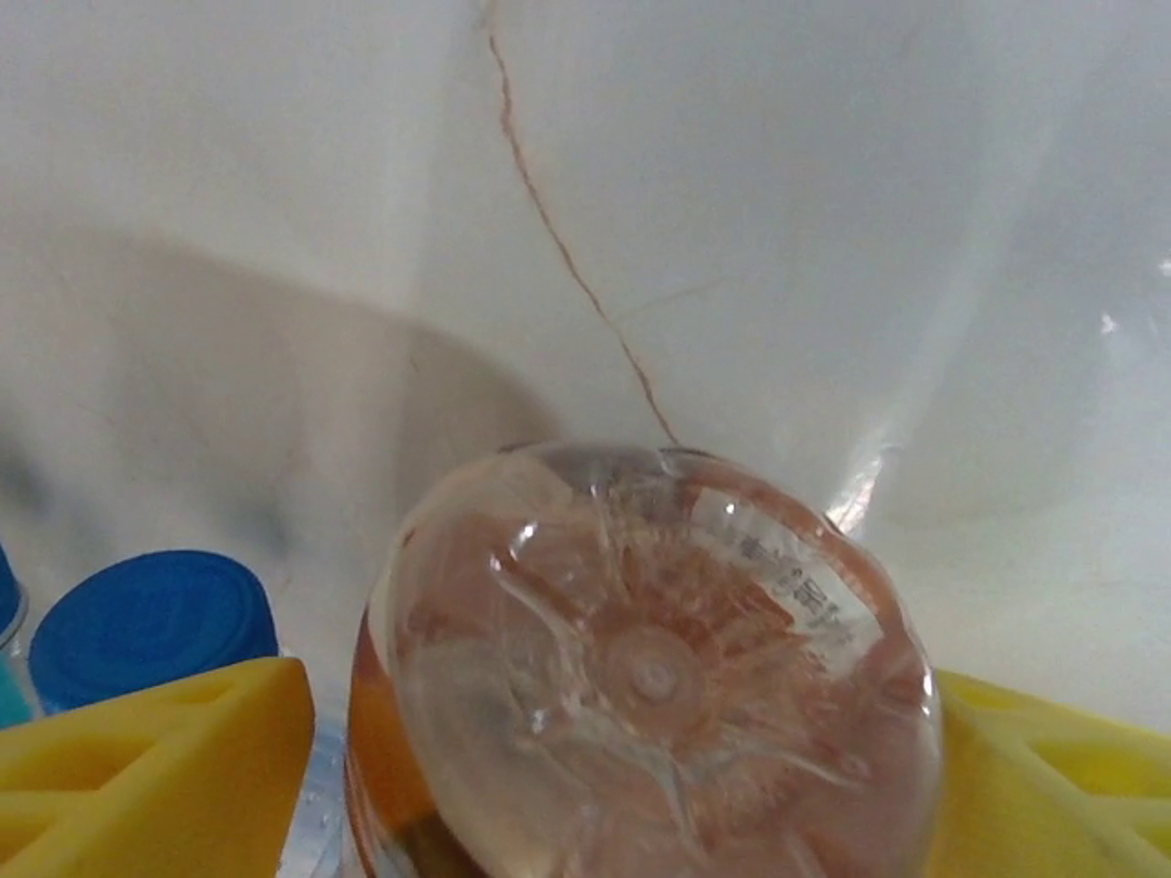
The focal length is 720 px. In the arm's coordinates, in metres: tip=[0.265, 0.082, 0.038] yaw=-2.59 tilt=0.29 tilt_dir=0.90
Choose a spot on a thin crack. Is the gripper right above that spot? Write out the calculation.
Thin crack: pixel (568, 256)
Where the gripper would land: (634, 569)
Gap right in the image ~ -0.010 m
Gap up in the image ~ 0.050 m
Image right, in the arm's axes = (cos(yaw), sin(yaw)) = (cos(-2.59), sin(-2.59)) = (-0.852, -0.524)
Image up, in the arm's axes = (-sin(yaw), cos(yaw)) = (0.524, -0.852)
Move = gap right * image right + gap up * image up = -0.010 * (-0.852, -0.524) + 0.050 * (0.524, -0.852) = (0.035, -0.037) m
Goal = tip + move = (0.265, 0.082) + (0.035, -0.037) = (0.300, 0.045) m
Distance to move = sqrt(0.035**2 + (-0.037)**2) = 0.051 m
Lined up (within 0.02 m)? 0.051 >= 0.02, so no
